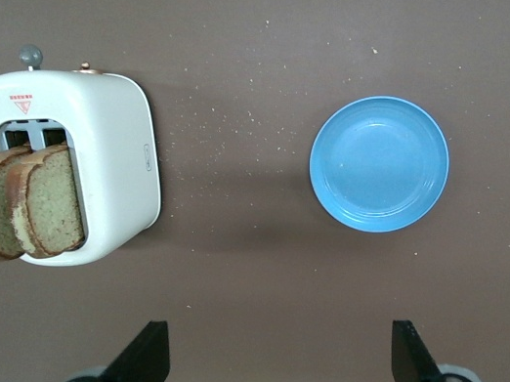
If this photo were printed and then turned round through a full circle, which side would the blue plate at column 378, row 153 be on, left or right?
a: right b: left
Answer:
a
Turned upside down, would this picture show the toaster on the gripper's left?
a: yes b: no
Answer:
b
